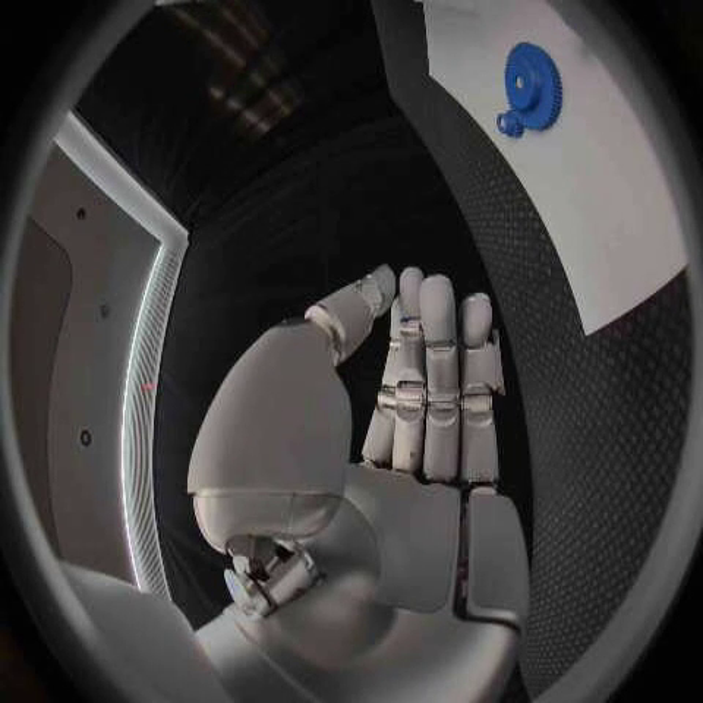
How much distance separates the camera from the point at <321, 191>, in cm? 87.8 centimeters
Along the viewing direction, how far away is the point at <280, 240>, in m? 0.872 meters
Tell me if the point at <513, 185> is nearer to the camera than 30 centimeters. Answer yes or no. yes
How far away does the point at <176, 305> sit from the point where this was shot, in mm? 1087 millimeters
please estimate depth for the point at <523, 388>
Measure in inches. 8.7 inches
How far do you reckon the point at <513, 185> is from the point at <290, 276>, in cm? 79.7 centimeters
